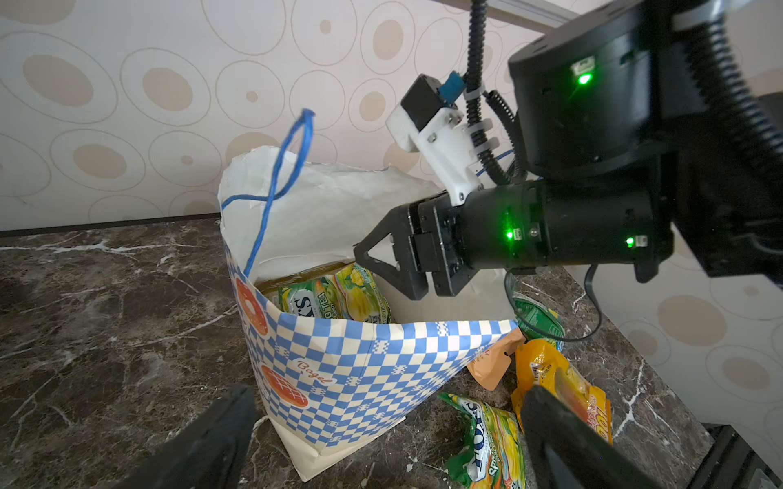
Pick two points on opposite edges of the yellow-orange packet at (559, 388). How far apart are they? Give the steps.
Physical size ≈ 14.8 cm
Edges: (517, 380), (606, 397)
Size in the image = √((606 - 517)² + (397 - 380)²) = 91 px
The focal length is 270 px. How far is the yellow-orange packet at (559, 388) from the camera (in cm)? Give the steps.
Depth = focal length · physical size / size in the image = 270 · 14.8 / 91 = 43.9 cm
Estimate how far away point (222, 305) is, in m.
0.438
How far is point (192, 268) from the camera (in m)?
0.461
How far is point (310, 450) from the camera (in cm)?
31.3
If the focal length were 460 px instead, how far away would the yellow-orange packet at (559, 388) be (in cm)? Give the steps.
Depth = focal length · physical size / size in the image = 460 · 14.8 / 91 = 74.8 cm
